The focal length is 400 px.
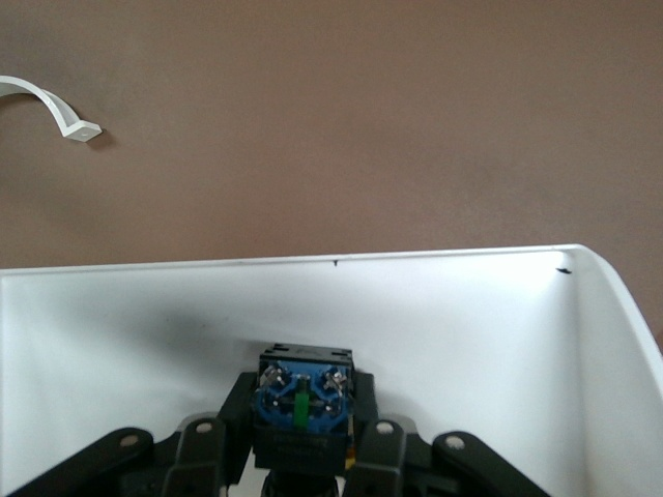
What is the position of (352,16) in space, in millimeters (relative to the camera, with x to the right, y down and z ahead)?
(18, -225, 382)

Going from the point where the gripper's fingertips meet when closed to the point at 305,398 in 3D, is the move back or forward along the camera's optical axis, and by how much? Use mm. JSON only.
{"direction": "back", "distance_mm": 34}

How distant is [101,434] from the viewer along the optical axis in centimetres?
19.0

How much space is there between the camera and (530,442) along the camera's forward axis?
16.3 centimetres

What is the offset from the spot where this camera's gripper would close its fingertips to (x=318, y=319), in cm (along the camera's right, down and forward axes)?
(0.4, -3.1, 0.5)

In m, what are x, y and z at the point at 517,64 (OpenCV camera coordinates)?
(0.169, -0.171, 0.366)

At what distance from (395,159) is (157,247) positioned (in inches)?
9.74

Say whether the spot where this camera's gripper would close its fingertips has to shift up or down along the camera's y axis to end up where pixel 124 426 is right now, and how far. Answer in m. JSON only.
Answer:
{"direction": "down", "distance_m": 0.024}

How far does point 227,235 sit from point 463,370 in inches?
11.10

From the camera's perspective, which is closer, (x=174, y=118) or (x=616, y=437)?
(x=616, y=437)

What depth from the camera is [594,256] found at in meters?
0.15

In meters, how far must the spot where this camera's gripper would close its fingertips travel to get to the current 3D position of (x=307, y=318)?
0.03

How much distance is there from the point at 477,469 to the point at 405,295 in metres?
0.07

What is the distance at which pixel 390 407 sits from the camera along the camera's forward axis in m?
0.17

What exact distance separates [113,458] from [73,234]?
1.233 feet

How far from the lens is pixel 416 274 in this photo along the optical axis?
0.534 feet

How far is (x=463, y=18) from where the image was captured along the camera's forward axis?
14.62 inches

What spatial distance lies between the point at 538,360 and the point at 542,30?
0.34 meters

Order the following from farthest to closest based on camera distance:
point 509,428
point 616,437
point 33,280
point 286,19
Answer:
1. point 286,19
2. point 33,280
3. point 509,428
4. point 616,437

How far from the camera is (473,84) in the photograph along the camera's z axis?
1.213 ft

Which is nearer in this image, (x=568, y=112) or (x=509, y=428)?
(x=509, y=428)

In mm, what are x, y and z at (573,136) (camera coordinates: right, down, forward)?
(217, -103, 360)

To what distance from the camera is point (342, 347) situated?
0.17 metres

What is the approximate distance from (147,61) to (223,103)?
92mm

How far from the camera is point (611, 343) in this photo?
0.14 meters

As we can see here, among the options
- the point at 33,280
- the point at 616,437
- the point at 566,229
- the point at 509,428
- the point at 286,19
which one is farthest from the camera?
the point at 286,19

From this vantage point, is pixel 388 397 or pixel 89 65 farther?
pixel 89 65
